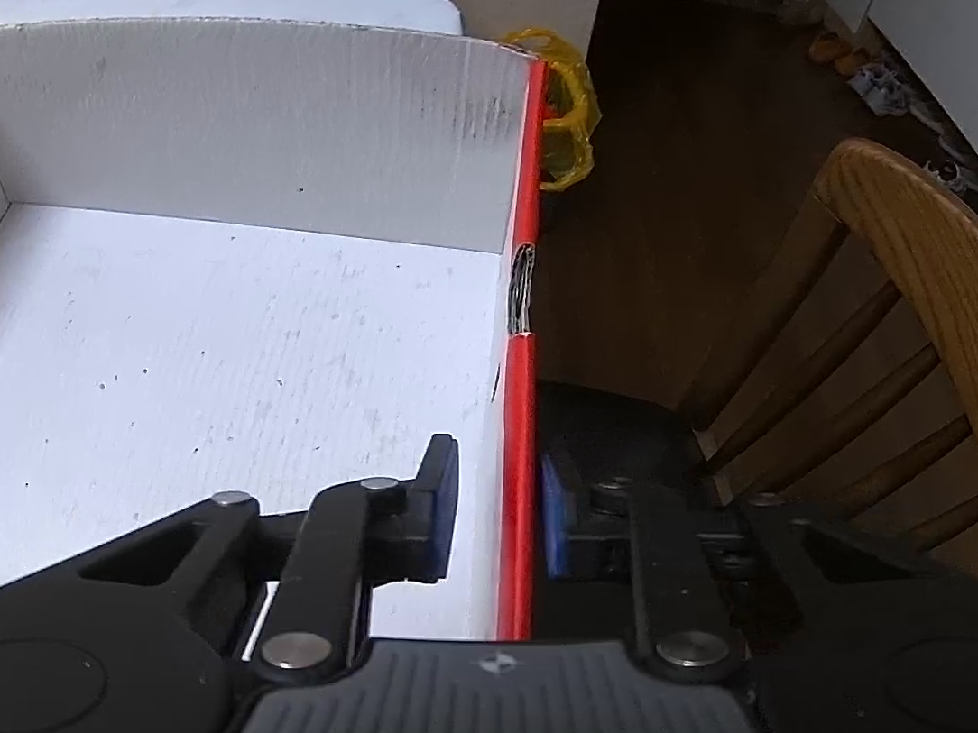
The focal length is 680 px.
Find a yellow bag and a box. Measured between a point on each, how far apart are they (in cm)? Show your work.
Yellow bag: at (570, 94), depth ≈ 122.9 cm
Box: at (114, 272), depth ≈ 26.8 cm
Gap in the image plane ≈ 46.3 cm
Depth gap = 122.9 - 26.8 = 96.1 cm
Total distance = √(gap in the image plane² + depth gap²) = √(46.3² + 96.1²) = 106.7 cm
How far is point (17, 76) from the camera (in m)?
0.226
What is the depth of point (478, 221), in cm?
28.7
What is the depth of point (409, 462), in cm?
23.6
